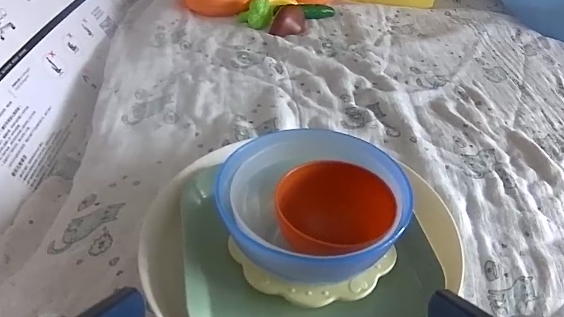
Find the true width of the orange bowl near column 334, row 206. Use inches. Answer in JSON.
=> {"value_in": 2.6}
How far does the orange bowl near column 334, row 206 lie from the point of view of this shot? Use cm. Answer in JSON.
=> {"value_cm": 24.9}
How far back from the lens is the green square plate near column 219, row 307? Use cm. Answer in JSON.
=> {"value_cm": 23.0}
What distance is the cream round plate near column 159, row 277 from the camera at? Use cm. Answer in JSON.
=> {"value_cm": 23.4}
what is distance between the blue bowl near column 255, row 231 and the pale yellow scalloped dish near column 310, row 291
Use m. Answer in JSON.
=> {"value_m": 0.044}
